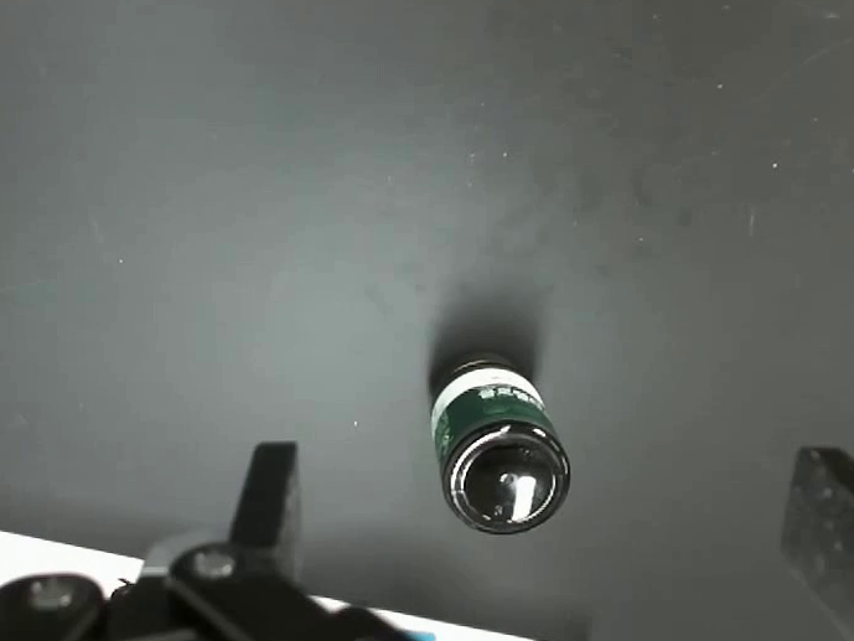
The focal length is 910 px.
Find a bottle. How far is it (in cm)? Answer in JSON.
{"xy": [498, 448], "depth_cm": 44.0}
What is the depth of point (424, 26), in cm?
47.7
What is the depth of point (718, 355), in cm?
55.2
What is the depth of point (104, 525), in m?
0.581
